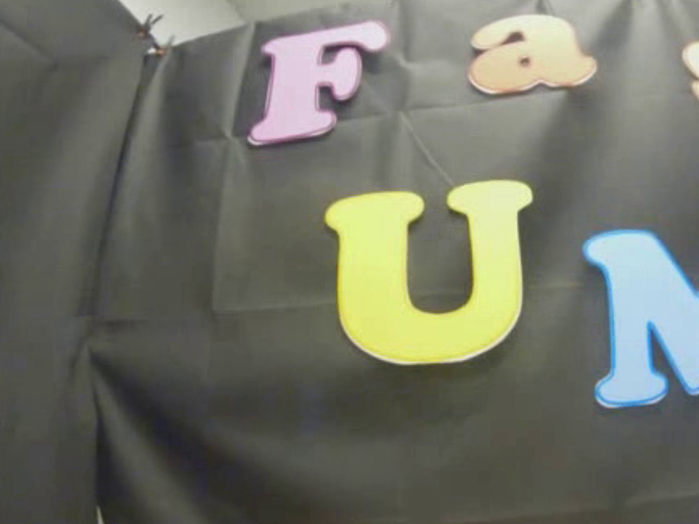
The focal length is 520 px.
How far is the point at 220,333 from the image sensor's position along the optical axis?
920 mm

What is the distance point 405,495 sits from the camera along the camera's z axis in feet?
2.464

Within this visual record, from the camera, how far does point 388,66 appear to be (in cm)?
102.7

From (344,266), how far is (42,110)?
799 mm

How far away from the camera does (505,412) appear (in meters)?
0.749

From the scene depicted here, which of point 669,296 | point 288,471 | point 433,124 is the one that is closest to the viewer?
point 669,296

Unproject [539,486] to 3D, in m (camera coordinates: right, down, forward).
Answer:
(0.294, 0.399, 0.697)

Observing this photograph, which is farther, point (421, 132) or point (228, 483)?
point (421, 132)

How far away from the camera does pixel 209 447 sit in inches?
34.00

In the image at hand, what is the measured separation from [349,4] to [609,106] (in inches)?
27.64

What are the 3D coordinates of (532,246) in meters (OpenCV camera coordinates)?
(0.303, -0.035, 0.820)

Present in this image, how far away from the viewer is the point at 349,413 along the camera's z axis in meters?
0.815

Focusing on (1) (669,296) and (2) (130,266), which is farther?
(2) (130,266)

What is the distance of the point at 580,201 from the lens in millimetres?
820

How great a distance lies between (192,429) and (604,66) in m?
1.137

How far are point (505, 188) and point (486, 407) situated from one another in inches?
16.59

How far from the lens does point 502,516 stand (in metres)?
0.697

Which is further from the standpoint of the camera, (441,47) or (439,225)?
(441,47)

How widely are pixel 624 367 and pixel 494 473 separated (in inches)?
11.41

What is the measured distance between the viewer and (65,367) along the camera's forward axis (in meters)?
0.872

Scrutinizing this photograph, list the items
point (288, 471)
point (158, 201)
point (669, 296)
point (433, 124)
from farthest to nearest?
point (158, 201) > point (433, 124) > point (288, 471) > point (669, 296)

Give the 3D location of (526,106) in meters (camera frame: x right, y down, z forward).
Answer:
(0.320, -0.347, 0.902)

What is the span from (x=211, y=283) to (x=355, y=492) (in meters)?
0.507
